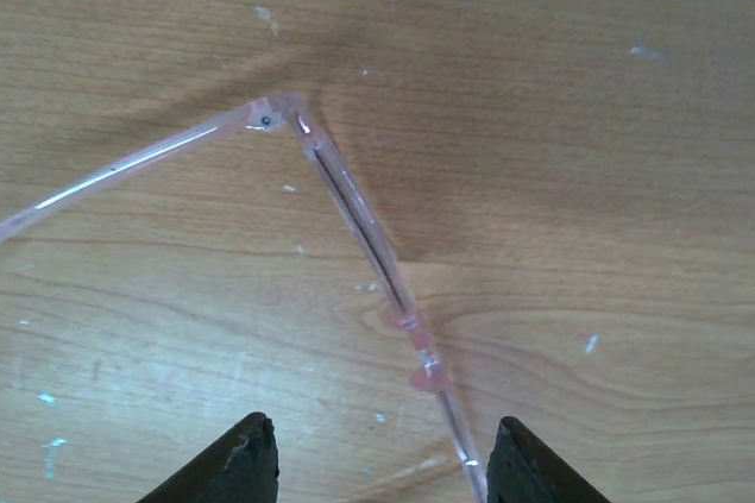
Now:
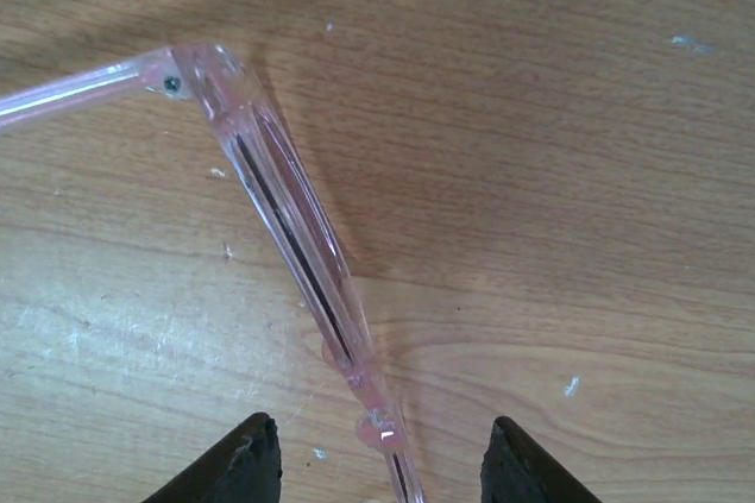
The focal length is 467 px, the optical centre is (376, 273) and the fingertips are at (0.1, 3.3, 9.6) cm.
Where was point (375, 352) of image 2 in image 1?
[421, 319]
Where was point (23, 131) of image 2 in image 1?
[151, 171]
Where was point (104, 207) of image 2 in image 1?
[206, 222]
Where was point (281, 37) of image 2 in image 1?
[330, 84]
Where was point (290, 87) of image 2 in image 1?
[339, 119]
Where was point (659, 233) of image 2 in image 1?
[646, 204]
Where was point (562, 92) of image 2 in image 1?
[548, 100]
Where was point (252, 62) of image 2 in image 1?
[310, 104]
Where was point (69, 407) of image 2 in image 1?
[180, 386]
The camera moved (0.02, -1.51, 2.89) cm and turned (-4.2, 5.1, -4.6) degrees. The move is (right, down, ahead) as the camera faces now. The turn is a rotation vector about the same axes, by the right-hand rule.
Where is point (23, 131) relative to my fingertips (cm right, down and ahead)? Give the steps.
Same point in image 1: (151, 171)
Lens distortion: small
Without the rotation = (151, 171) rotated by (4.2, -5.1, 4.6) degrees = (103, 108)
Disparity in x = 103 - 23 = 80 px
Pixels from centre = 103 - 376 = -273 px
Depth = (focal length × move right - pixels from centre × move ahead) / disparity = (467 × 0.02 - (-273) × 2.89) / 80 = (9.34 - (-788.97)) / 80 = 798.31 / 80 = 10.0 cm
Right of the camera ≈ -7.7 cm
Down from the camera ≈ -3.1 cm
Offset = (right, down, depth) - fingertips = (-7.7, -3.1, 10.0) - (0.1, 3.3, 9.6) = (-7.8, -6.4, 0.4) cm
Would the fingertips close on that exact spot? no
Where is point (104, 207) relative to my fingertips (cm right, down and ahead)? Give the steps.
Same point in image 1: (206, 222)
Lens distortion: small
Without the rotation = (206, 222) rotated by (4.2, -5.1, 4.6) degrees = (161, 168)
Disparity in x = 161 - 104 = 57 px
Pixels from centre = 161 - 376 = -215 px
Depth = (focal length × move right - pixels from centre × move ahead) / disparity = (467 × 0.02 - (-215) × 2.89) / 57 = (9.34 - (-621.35)) / 57 = 630.69 / 57 = 11.1 cm
Right of the camera = (x - centre x) × depth / focal length = (104 - 376) × 11.1 / 467 = -6.5 cm
Down from the camera = (y - centre y) × depth / focal length = (207 - 273) × 11.1 / 467 = -1.6 cm
Offset = (right, down, depth) - fingertips = (-6.5, -1.6, 11.1) - (0.1, 3.3, 9.6) = (-6.6, -4.9, 1.5) cm
Would the fingertips close on that exact spot? no
